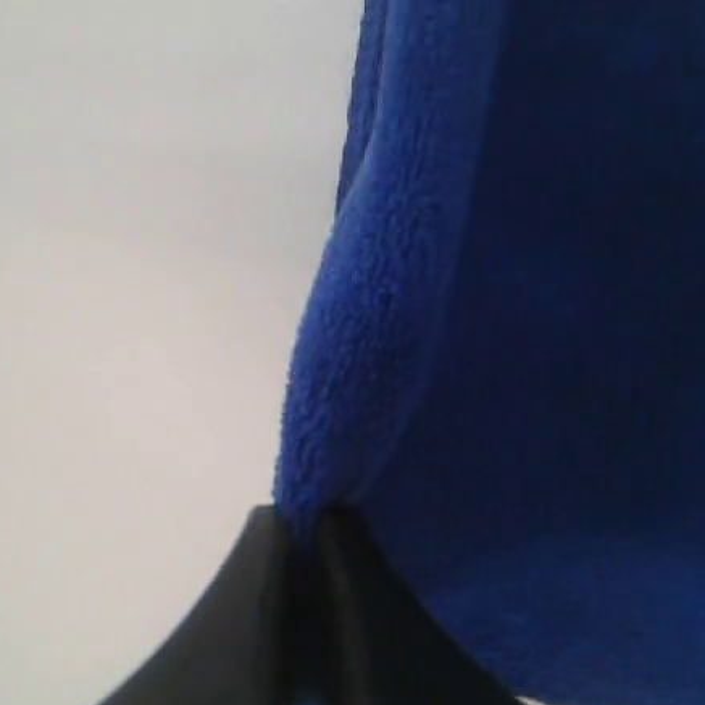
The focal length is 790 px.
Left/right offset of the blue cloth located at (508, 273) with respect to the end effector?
Right: 3.8 cm
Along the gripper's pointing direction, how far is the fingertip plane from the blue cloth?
4.0 cm
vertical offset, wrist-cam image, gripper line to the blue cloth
Up: 3.4 cm
